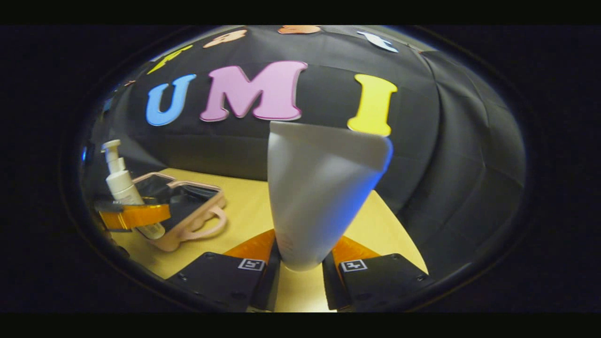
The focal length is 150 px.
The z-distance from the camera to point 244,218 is 0.36 meters.
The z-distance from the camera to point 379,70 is 0.37 meters.
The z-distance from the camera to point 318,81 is 0.40 meters.
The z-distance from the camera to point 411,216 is 0.58 meters.
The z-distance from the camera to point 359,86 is 0.40 meters.
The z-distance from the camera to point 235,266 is 0.06 meters.
